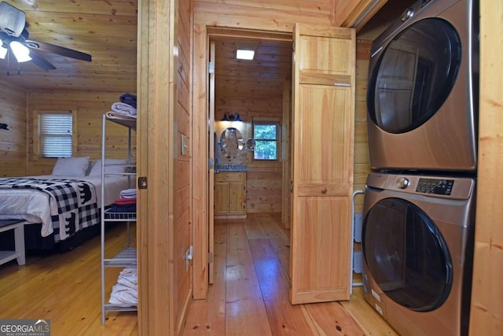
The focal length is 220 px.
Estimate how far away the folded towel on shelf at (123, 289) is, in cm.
141.3
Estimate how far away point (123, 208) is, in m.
1.421
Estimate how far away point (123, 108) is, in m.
1.364
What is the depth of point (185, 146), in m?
1.432
